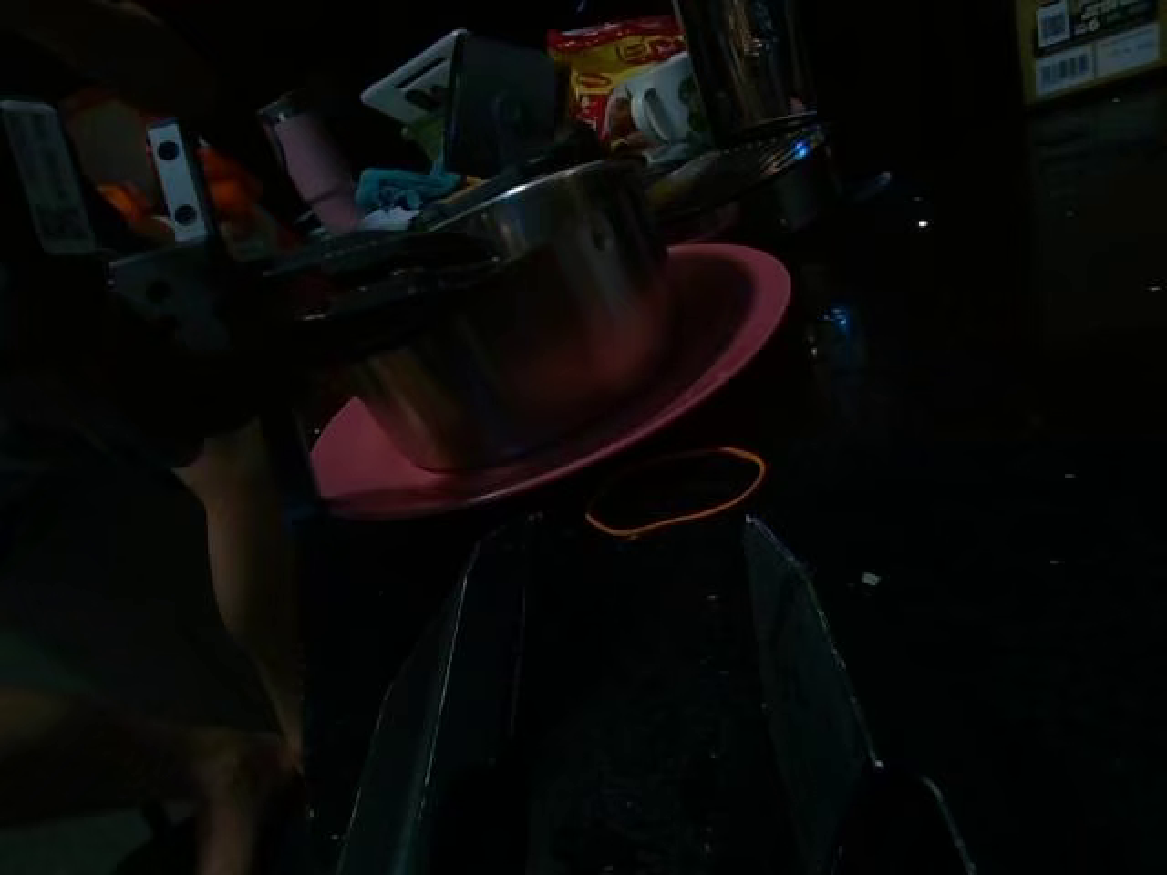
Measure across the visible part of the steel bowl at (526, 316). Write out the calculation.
Physical size: about 12.7 cm
Opposite edges: (364, 398), (664, 248)
Size in pixels = sqrt((664 - 364)^2 + (398 - 248)^2) = 335 px
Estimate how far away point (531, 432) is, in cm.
26.8
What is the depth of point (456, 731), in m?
0.067
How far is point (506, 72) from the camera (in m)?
0.725
